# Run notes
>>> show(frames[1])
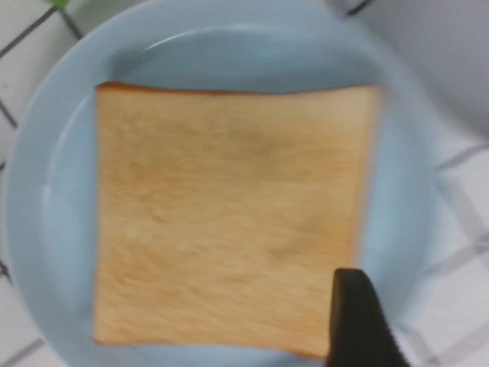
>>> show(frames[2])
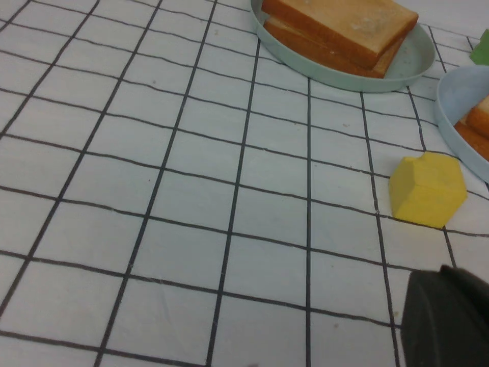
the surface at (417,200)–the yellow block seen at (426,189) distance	0.4 in.
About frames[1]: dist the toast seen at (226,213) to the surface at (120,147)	2.0 in.
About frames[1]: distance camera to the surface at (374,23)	8.2 in.
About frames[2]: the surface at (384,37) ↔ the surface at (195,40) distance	6.9 in.
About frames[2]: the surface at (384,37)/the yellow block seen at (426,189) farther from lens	The surface at (384,37).
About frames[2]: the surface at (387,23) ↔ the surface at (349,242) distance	9.4 in.
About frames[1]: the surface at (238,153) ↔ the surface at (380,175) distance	2.9 in.
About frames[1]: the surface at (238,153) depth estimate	7.4 in.
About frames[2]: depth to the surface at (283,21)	17.1 in.
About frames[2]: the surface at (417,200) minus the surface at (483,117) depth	-2.6 in.
